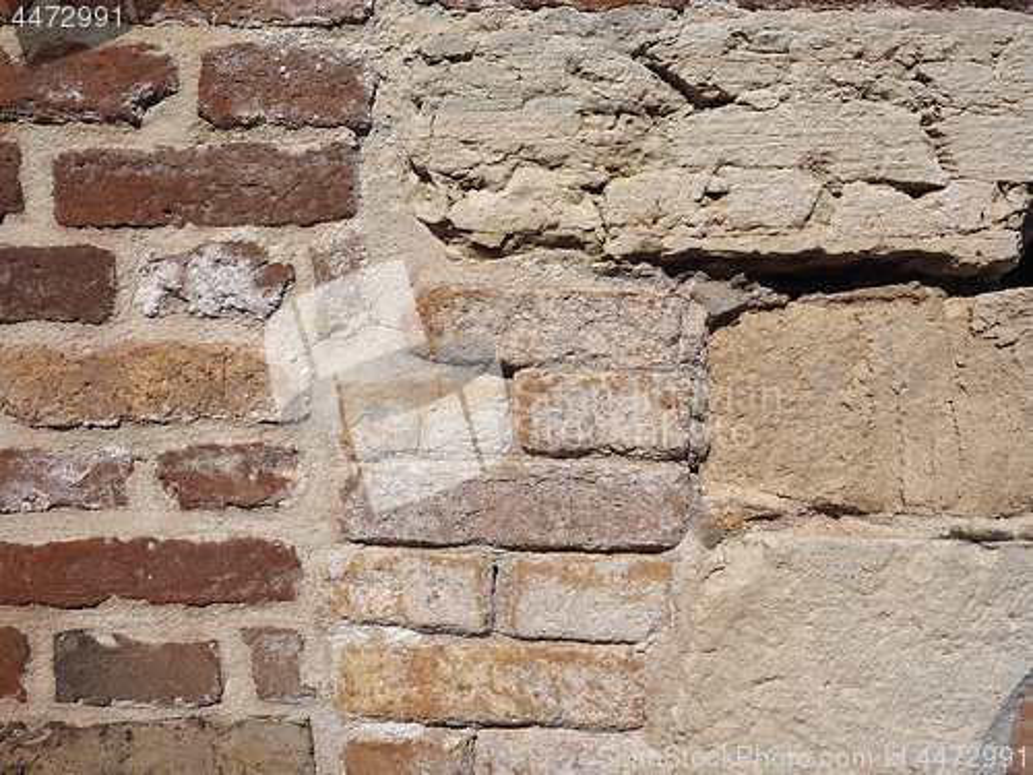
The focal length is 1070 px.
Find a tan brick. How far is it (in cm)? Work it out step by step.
Position in the image: (494, 683)
Endpoints: (341, 678), (643, 687)
Span in pixels = √((643 - 341)² + (687 - 678)²) = 302 px
Real span ≈ 21.1 cm
Depth = focal length × real span / span in pixels = 1070 × 21.1 / 302 = 74.8 cm
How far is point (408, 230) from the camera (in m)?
0.74
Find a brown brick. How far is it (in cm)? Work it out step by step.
Position in the image: (531, 507)
Endpoints: (346, 511), (684, 503)
Span in pixels = √((684 - 346)² + (511 - 503)²) = 338 px
Real span ≈ 23.6 cm
Depth = focal length × real span / span in pixels = 1070 × 23.6 / 338 = 74.7 cm
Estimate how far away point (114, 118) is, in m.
0.73
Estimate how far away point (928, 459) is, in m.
0.74
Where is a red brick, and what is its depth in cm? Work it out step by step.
Position in the image: (205, 187)
Endpoints: (54, 189), (356, 182)
Span in pixels = √((356 - 54)² + (189 - 182)²) = 302 px
Real span ≈ 20.8 cm
Depth = focal length × real span / span in pixels = 1070 × 20.8 / 302 = 73.7 cm
